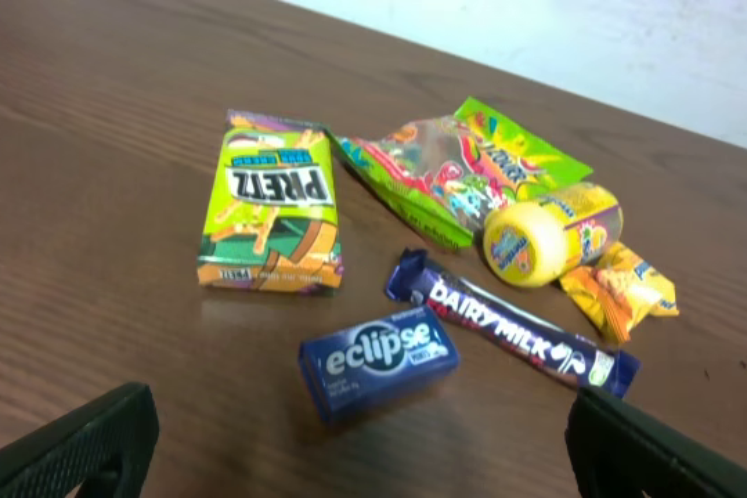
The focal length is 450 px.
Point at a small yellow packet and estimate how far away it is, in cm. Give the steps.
Pixel: (621, 291)
Edges: (587, 314), (657, 272)
Size in pixels = √((657 - 587)² + (314 - 272)²) = 82 px
Actual size ≈ 5.1 cm
Depth = focal length · actual size / size in pixels = 450 · 5.1 / 82 = 28.0 cm
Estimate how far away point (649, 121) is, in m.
0.552
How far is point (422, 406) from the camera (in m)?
0.237
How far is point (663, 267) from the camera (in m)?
0.360
